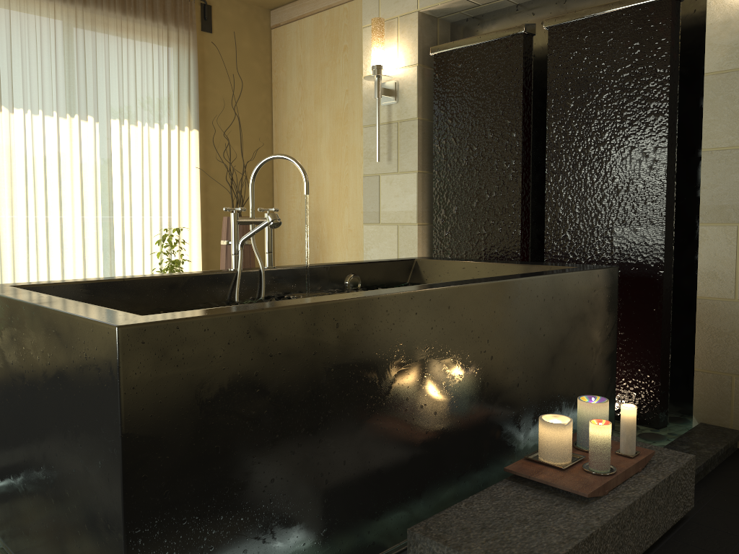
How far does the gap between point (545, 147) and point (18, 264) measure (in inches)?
126

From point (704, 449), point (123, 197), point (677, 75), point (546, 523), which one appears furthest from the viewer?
point (123, 197)

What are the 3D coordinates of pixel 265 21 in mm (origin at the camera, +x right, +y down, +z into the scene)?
(-838, -1992, 5180)

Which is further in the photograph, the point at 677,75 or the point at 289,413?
the point at 677,75

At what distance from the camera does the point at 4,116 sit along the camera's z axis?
3.85 meters

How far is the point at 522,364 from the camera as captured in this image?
2.18 meters

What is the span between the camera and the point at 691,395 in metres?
3.04

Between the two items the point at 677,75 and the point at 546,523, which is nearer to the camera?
the point at 546,523

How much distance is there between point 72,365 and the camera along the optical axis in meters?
1.35

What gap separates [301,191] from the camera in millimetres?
5053

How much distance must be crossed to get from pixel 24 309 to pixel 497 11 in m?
3.07

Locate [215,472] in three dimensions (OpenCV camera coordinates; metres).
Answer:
(-0.32, 0.43, 1.34)

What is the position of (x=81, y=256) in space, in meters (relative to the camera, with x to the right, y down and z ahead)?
(-1.90, -0.07, 4.21)

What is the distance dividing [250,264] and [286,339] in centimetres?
285

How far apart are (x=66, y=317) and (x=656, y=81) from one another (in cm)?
256

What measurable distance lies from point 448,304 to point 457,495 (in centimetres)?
60

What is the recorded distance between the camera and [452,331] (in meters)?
1.89

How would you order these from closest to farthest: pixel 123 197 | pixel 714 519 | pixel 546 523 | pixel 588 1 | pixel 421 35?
pixel 546 523
pixel 714 519
pixel 588 1
pixel 421 35
pixel 123 197

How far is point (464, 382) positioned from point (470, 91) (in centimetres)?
204

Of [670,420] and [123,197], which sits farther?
[123,197]

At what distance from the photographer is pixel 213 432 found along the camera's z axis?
133 centimetres

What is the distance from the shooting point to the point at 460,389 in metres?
1.94

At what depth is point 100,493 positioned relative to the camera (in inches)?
50.2
